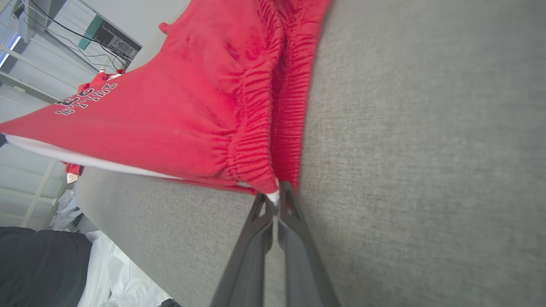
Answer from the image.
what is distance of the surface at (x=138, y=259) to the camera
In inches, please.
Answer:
About 7.1 inches
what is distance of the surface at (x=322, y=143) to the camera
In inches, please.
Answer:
About 4.1 inches
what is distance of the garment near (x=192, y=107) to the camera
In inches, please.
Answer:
About 5.9 inches
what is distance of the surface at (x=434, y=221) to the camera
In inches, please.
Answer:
About 2.7 inches
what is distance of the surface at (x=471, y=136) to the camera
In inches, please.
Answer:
About 2.8 inches
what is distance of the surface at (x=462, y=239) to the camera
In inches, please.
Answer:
About 2.5 inches
